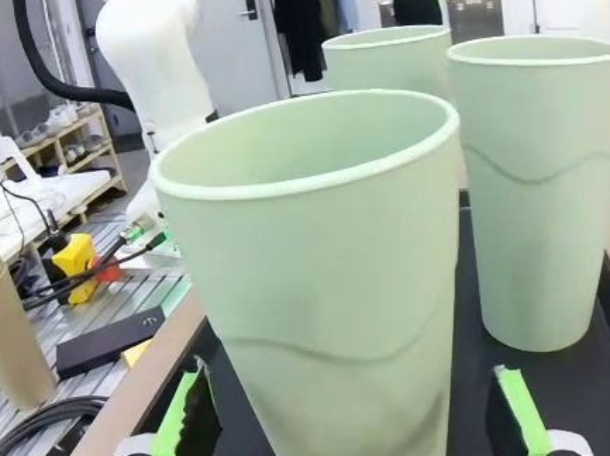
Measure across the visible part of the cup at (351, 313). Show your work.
Physical size ≈ 7.0 cm
Edges: (207, 313), (452, 313)
Size in pixels = 452 - 207 = 245 px
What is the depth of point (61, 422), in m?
0.464
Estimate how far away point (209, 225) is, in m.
0.112
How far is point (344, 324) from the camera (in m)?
0.122
